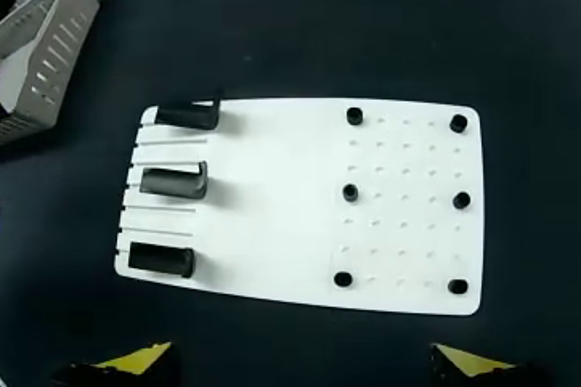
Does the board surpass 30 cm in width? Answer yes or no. No
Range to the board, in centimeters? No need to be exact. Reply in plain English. The estimated depth of the board from the camera is 24 cm.
